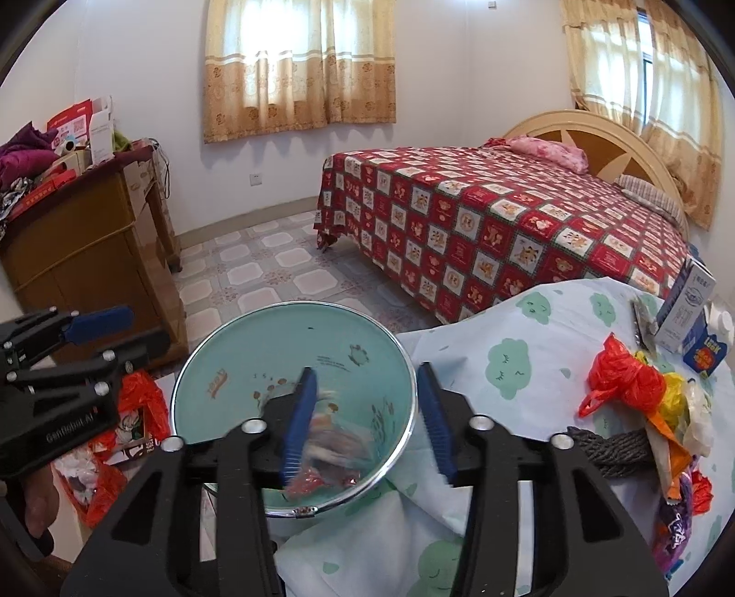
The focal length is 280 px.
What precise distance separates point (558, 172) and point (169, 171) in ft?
8.28

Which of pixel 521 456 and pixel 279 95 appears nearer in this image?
pixel 521 456

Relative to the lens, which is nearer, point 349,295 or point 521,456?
point 521,456

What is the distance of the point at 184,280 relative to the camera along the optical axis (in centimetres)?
144.1

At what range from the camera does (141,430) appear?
62.8cm

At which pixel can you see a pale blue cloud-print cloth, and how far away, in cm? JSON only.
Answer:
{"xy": [528, 350], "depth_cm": 23.6}

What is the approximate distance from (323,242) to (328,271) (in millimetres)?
223

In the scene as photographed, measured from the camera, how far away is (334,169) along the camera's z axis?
126.5cm

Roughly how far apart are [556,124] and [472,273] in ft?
7.28

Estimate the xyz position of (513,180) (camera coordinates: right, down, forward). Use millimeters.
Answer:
(560, -450, 883)

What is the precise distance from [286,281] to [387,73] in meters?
1.92

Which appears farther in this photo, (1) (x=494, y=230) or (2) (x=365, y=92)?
(2) (x=365, y=92)

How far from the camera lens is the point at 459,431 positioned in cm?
7.6

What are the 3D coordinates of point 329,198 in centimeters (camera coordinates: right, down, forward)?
(-17.1, -52.0, 136.1)

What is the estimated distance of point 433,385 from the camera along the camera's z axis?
10.1 cm

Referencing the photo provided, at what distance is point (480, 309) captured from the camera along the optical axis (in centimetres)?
79.6

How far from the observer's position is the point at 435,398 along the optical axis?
94mm

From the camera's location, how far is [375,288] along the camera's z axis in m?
1.37

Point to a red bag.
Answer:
(625,378)
